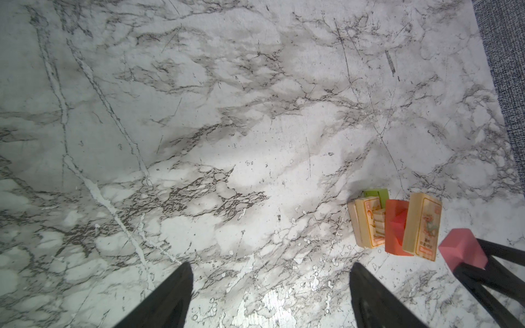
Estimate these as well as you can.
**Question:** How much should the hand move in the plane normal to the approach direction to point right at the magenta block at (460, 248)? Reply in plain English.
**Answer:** It's 0.163 meters to the right and 0.040 meters down.

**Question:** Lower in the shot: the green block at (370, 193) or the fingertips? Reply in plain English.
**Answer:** The fingertips are lower in the shot.

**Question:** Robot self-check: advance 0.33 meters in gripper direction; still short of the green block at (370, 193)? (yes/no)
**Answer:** No

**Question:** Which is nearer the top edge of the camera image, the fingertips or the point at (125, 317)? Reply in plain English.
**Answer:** The fingertips are closer to the top edge than the point at (125, 317).

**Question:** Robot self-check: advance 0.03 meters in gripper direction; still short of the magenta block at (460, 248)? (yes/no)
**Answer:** Yes

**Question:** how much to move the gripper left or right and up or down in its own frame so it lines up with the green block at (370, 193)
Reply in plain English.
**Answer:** The alignment correction needed for the green block at (370, 193) in the gripper's frame is 0.148 meters to the right and 0.061 meters down.

